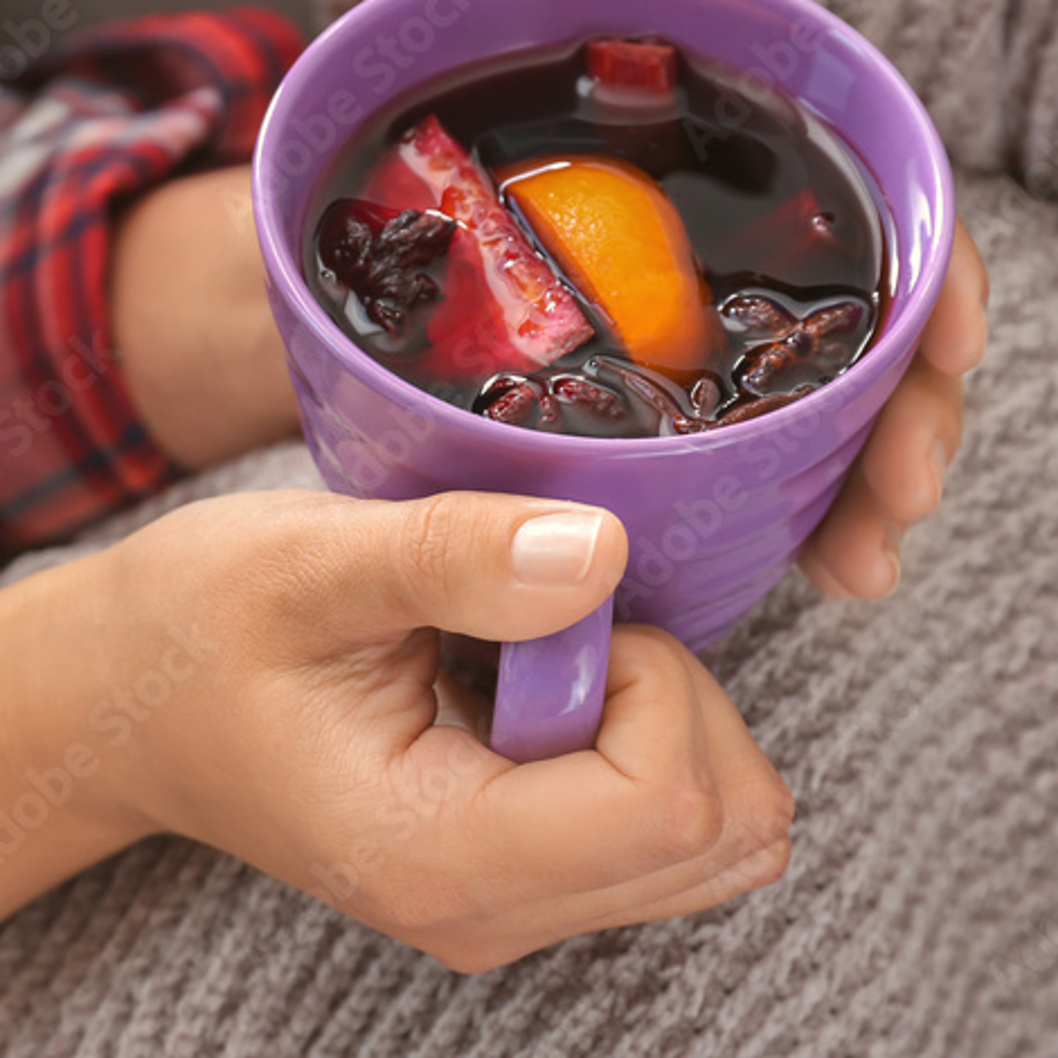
Quick one: depth of the orange slice seen at (x=624, y=257) (centimeters)? Digits only.

33

